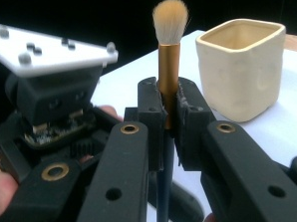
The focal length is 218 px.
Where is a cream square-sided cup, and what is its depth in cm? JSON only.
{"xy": [239, 73], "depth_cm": 24.1}
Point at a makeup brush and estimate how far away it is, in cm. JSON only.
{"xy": [167, 58], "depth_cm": 9.4}
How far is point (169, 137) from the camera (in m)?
0.104
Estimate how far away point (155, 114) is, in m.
0.080
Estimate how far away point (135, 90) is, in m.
0.436
